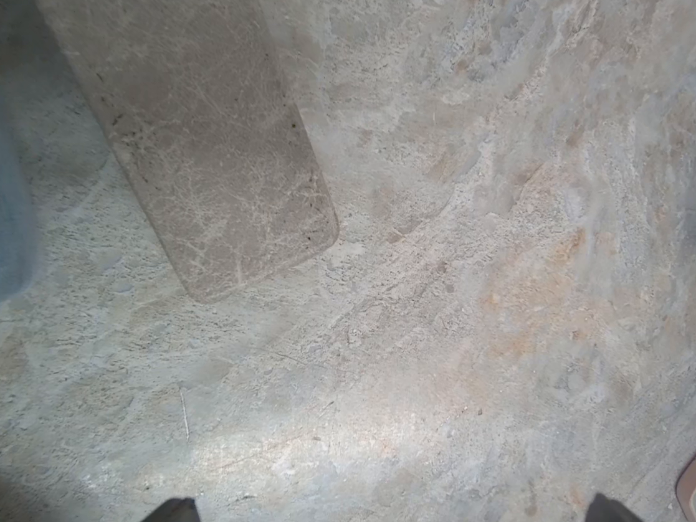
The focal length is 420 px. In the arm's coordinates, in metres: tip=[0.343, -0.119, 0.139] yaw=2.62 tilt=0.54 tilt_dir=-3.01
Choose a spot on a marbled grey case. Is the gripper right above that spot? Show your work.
Marbled grey case: pixel (202, 111)
Where the gripper would land: (289, 345)
Error right in the picture ≈ -0.034 m
Error up in the picture ≈ 0.095 m
Picture right, in the arm's axes = (cos(yaw), sin(yaw)) = (cos(2.62), sin(2.62)) = (-0.867, 0.498)
Picture up, in the arm's axes = (-sin(yaw), cos(yaw)) = (-0.498, -0.867)
Move = error right × picture right + error up × picture up = -0.034 × (-0.867, 0.498) + 0.095 × (-0.498, -0.867) = (-0.018, -0.099) m
Goal = tip + move = (0.343, -0.119) + (-0.018, -0.099) = (0.325, -0.218) m
Length of the move = √((-0.018)² + (-0.099)²) = 0.101 m
Lined up (within 0.02 m)? 0.101 ≥ 0.02, so no
